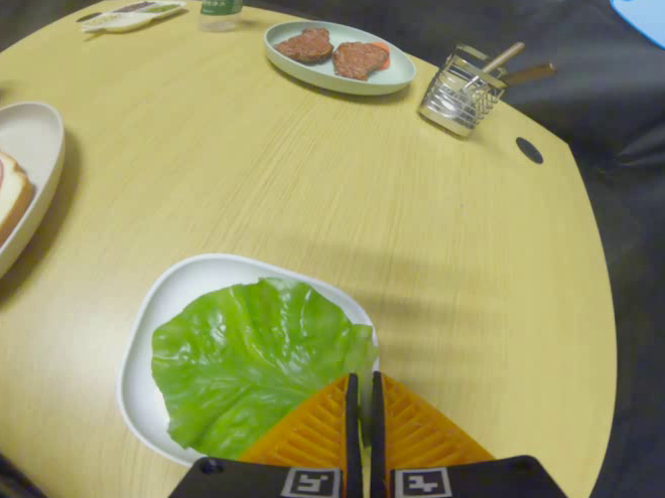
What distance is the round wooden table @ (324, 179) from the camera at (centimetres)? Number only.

28.3

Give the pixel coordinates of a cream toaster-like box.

Not found.

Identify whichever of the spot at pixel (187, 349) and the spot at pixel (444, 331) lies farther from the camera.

spot at pixel (444, 331)

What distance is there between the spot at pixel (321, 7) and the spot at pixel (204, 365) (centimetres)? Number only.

68.8

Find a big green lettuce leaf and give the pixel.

(248, 361)

